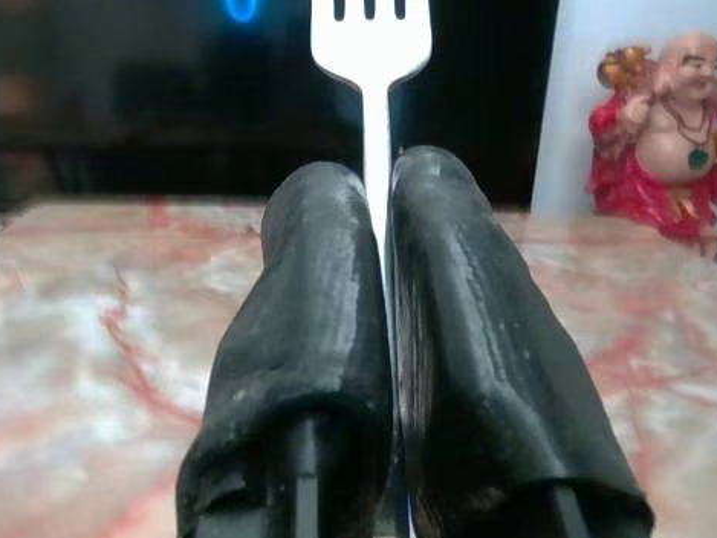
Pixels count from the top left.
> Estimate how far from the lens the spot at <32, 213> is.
About 84.6 cm
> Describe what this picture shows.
Two black gripper fingers hold a silver fork upright above a pink and white marbled surface, with a laughing Buddha figurine in the background on the right.
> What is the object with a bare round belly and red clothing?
A laughing Buddha figurine
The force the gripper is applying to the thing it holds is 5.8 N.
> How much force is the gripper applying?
5.8 N
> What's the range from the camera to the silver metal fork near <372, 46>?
About 11.3 cm
